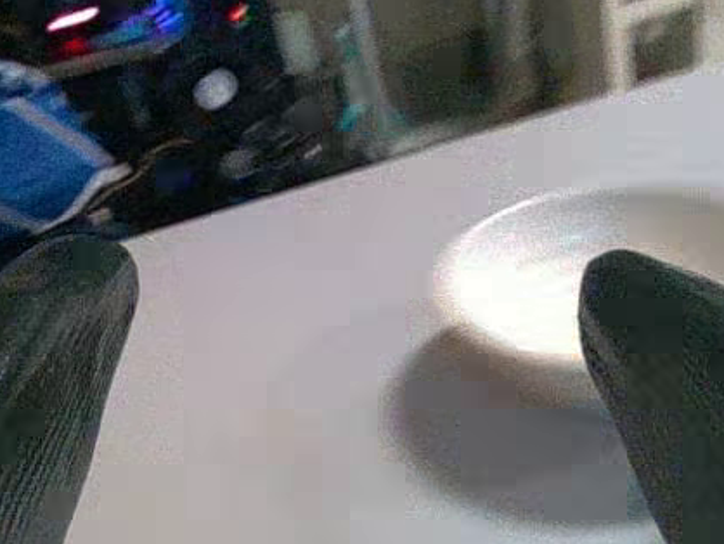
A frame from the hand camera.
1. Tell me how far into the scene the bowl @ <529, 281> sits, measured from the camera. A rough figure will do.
37 centimetres.
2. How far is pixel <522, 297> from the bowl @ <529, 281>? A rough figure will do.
1 centimetre.
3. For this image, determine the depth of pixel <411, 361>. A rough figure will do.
38 centimetres.
